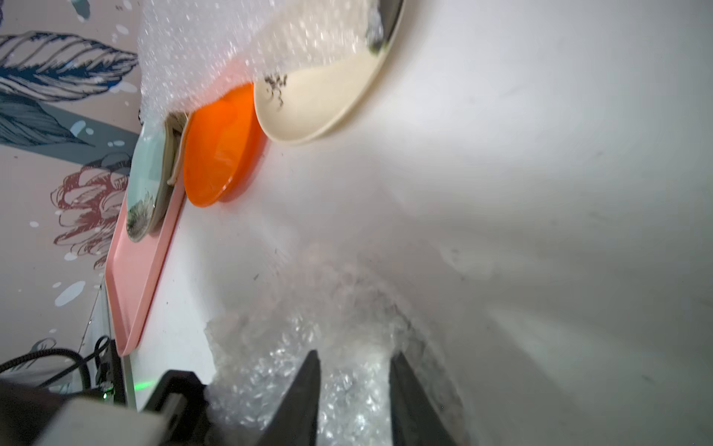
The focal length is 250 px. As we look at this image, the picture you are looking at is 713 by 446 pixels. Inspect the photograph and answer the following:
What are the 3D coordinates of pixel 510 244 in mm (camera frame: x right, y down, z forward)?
(65, 9, 105)

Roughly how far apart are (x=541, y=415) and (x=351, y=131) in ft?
0.529

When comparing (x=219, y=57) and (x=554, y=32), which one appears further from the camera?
(x=219, y=57)

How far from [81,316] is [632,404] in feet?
2.946

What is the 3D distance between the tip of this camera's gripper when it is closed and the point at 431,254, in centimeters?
5.9

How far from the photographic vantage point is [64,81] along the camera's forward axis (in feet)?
1.371

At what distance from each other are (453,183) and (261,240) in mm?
159

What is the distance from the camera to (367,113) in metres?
0.161

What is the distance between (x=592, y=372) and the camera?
0.085 metres

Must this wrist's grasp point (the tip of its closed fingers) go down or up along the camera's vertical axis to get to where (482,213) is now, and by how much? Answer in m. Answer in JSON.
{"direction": "up", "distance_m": 0.054}

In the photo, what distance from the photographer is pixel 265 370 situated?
0.125 m

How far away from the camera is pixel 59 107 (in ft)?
1.399

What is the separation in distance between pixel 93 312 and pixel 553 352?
0.846m

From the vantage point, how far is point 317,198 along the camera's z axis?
17.9cm

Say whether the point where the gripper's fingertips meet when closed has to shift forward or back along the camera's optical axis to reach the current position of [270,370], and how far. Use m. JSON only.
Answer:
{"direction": "forward", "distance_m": 0.029}

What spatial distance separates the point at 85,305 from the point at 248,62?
71.8 cm

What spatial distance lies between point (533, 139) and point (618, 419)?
95 mm

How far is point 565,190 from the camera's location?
0.096m

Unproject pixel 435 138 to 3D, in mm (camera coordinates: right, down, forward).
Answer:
(42, -40, 131)

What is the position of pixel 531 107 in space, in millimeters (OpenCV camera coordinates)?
(76, -45, 106)

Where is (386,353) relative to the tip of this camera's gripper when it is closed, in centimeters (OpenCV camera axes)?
(1.4, 0.4, 1.6)

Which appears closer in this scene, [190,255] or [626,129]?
[626,129]

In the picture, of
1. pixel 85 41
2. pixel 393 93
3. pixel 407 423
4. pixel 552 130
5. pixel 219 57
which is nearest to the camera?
pixel 407 423

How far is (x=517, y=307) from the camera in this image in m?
0.100

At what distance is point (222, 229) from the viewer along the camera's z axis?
260 millimetres

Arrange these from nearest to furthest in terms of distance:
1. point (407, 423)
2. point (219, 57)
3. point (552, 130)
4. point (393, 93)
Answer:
point (407, 423)
point (552, 130)
point (393, 93)
point (219, 57)

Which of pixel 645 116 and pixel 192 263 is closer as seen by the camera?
pixel 645 116
